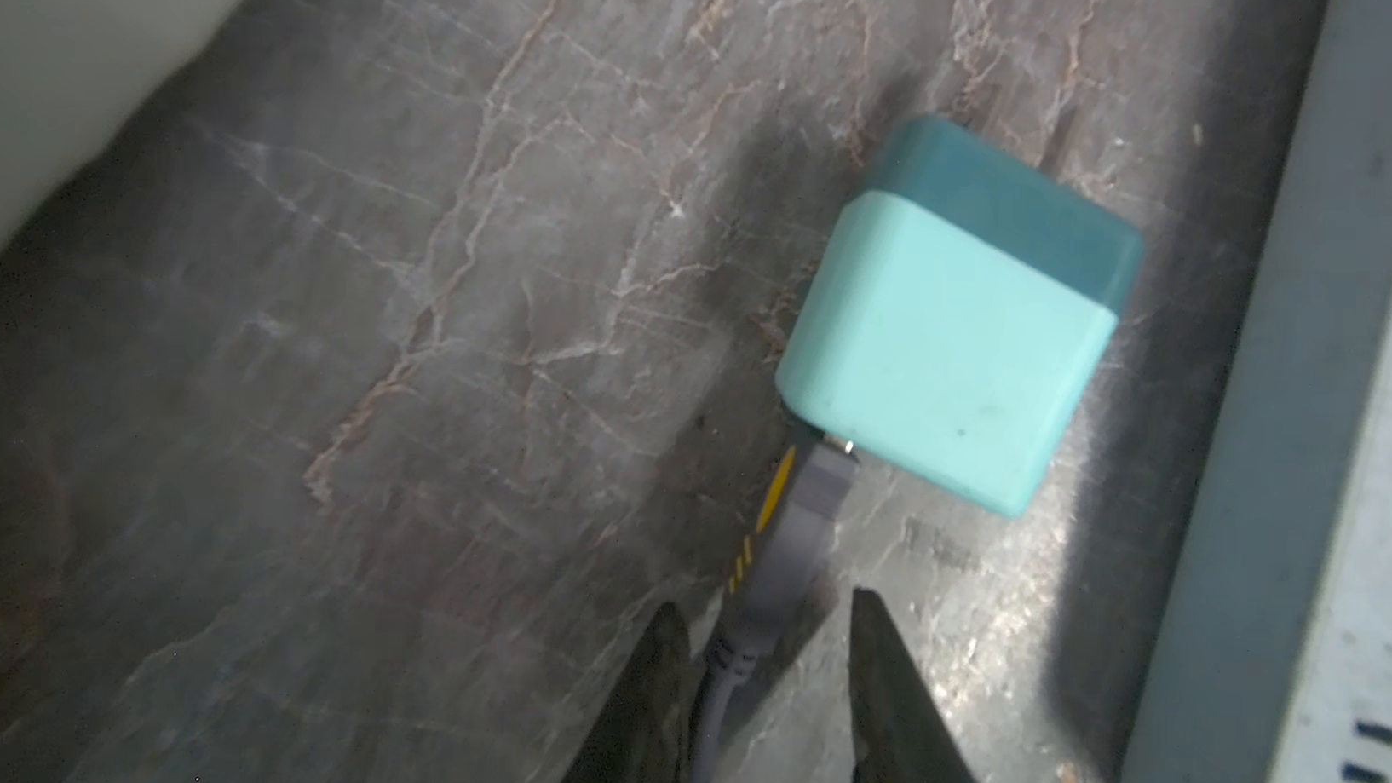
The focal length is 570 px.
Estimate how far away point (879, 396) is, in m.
0.08
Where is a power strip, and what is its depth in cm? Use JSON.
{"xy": [1349, 688], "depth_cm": 8.6}
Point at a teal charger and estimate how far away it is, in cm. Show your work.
Position in the image: (974, 277)
Endpoints: (826, 248), (1091, 374)
Apparent size = √((1091 − 826)² + (374 − 248)²) = 293 px
Physical size ≈ 4.3 cm
Distance from the camera = focal length × physical size / apparent size = 570 × 4.3 / 293 = 8.4 cm
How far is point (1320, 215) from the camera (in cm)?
10.3
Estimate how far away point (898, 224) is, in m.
0.08
